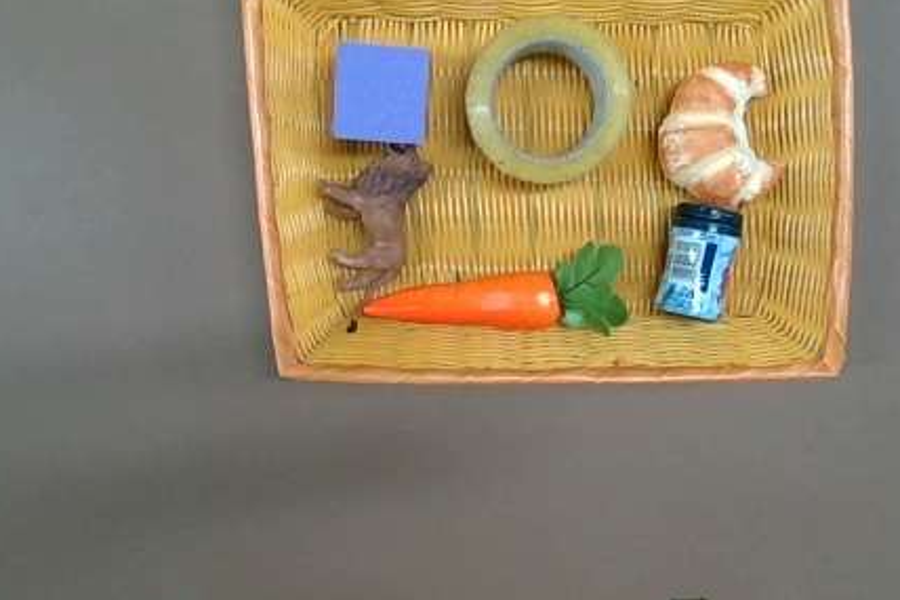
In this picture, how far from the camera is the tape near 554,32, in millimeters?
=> 549
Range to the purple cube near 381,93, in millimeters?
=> 527
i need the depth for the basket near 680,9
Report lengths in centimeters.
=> 56.9
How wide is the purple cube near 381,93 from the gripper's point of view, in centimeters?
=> 5.9
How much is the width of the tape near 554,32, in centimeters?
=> 11.0
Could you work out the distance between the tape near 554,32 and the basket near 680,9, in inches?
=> 3.8
